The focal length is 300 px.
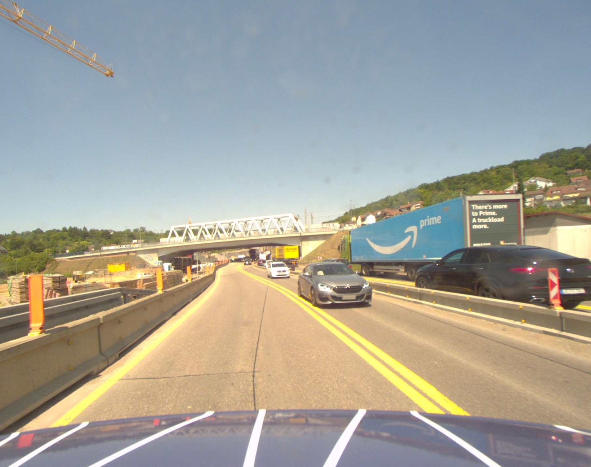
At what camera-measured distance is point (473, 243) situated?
13233mm

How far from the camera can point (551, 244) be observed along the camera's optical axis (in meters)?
28.7

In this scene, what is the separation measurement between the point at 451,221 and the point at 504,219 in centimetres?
189

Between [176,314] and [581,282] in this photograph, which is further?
[176,314]

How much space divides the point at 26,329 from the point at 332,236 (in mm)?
78013

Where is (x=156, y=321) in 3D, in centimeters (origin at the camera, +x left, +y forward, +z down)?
(367, 721, 231)

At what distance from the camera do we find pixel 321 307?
10.1 metres

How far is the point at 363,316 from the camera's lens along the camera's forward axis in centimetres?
829

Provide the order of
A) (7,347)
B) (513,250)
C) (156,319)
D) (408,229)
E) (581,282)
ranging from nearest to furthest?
(7,347) → (581,282) → (156,319) → (513,250) → (408,229)

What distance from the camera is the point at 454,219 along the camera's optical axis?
14356 mm

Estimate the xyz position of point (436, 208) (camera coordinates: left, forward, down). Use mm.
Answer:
(-6763, 15622, -1127)

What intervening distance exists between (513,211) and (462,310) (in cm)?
797

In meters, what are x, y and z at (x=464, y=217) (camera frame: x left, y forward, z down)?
(-7.15, 13.78, -0.58)

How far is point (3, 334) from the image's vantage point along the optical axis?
3.13m

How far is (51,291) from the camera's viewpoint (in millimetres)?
12885

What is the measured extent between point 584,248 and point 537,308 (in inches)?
1242

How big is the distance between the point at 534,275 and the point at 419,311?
11.4 ft

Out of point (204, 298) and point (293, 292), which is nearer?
point (204, 298)

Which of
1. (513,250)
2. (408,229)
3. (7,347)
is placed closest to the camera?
(7,347)

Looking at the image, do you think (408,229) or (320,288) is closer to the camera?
(320,288)

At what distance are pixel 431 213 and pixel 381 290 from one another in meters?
6.21

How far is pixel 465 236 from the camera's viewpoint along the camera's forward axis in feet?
45.0

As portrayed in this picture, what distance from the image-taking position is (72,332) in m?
4.42
